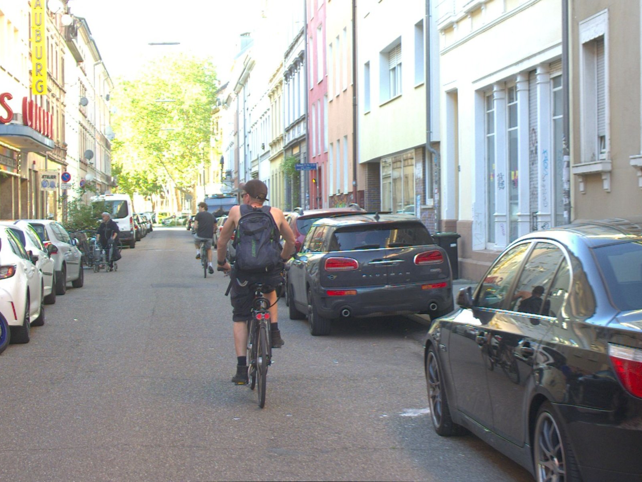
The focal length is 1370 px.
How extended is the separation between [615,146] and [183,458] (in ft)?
39.6

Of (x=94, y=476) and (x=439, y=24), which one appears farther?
(x=439, y=24)

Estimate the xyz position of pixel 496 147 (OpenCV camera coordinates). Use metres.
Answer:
(3.34, -1.77, 26.23)

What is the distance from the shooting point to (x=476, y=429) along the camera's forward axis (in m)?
9.12

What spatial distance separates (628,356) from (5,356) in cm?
1009

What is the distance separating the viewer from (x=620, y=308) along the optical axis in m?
5.88

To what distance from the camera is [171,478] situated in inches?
309

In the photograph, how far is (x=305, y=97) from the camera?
212 feet

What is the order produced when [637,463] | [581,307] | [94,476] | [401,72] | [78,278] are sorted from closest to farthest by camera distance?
[637,463] → [581,307] → [94,476] → [78,278] → [401,72]

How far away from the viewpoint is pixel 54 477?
8.00 metres

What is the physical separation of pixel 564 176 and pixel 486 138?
186 inches

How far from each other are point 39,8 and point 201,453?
167 ft

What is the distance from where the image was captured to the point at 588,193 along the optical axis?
19.8m

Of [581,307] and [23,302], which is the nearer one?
[581,307]

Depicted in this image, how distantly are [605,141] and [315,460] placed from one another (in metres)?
11.6

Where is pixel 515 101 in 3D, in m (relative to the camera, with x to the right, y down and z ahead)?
(3.47, -2.47, 24.57)

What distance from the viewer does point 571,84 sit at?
70.9 feet

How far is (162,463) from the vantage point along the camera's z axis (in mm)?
8337

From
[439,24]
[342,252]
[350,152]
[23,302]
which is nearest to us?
[23,302]

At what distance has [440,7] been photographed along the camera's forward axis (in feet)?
96.4

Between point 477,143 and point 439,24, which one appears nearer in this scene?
point 477,143

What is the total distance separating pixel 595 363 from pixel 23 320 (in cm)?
1054

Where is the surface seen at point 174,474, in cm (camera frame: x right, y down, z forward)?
(-86, 135, 804)
